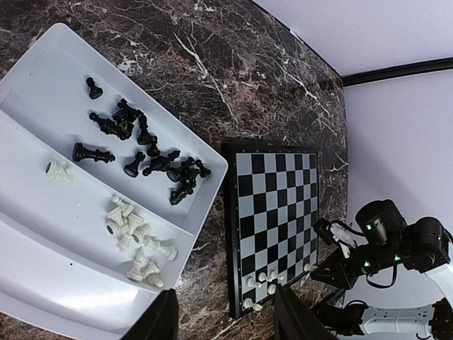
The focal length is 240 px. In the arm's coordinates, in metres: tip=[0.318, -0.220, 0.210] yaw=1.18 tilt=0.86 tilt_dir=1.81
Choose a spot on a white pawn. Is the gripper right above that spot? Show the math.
White pawn: pixel (134, 274)
Where the gripper would land: (100, 229)
Offset right in the image ≈ 0.030 m
Offset up in the image ≈ -0.052 m
Image right, in the arm's axes = (cos(yaw), sin(yaw)) = (cos(1.18), sin(1.18)) = (0.381, 0.925)
Image up, in the arm's axes = (-sin(yaw), cos(yaw)) = (-0.925, 0.381)
Move = offset right · image right + offset up · image up = 0.030 · (0.381, 0.925) + (-0.052) · (-0.925, 0.381) = (0.060, 0.008) m
Target = tip + move = (0.318, -0.220) + (0.060, 0.008) = (0.378, -0.212) m
Distance to move = √(0.060² + 0.008²) = 0.061 m
Lined up (within 0.02 m)? 0.061 ≥ 0.02, so no
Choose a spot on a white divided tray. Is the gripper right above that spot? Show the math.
White divided tray: pixel (46, 104)
Where the gripper would land: (100, 229)
Offset right in the image ≈ -0.063 m
Offset up in the image ≈ 0.130 m
Image right, in the arm's axes = (cos(yaw), sin(yaw)) = (cos(1.18), sin(1.18)) = (0.381, 0.925)
Image up, in the arm's axes = (-sin(yaw), cos(yaw)) = (-0.925, 0.381)
Move = offset right · image right + offset up · image up = -0.063 · (0.381, 0.925) + 0.130 · (-0.925, 0.381) = (-0.144, -0.009) m
Target = tip + move = (0.318, -0.220) + (-0.144, -0.009) = (0.174, -0.229) m
Distance to move = √((-0.144)² + (-0.009)²) = 0.144 m
Lined up (within 0.02 m)? 0.144 ≥ 0.02, so no
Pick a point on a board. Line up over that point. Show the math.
Board: pixel (271, 182)
Where the gripper would land: (100, 229)
Offset right in the image ≈ 0.272 m
Offset up in the image ≈ 0.047 m
Image right, in the arm's axes = (cos(yaw), sin(yaw)) = (cos(1.18), sin(1.18)) = (0.381, 0.925)
Image up, in the arm's axes = (-sin(yaw), cos(yaw)) = (-0.925, 0.381)
Move = offset right · image right + offset up · image up = 0.272 · (0.381, 0.925) + 0.047 · (-0.925, 0.381) = (0.060, 0.270) m
Target = tip + move = (0.318, -0.220) + (0.060, 0.270) = (0.378, 0.050) m
Distance to move = √(0.060² + 0.270²) = 0.277 m
Lined up to begin with (within 0.02 m)? 0.277 ≥ 0.02, so no
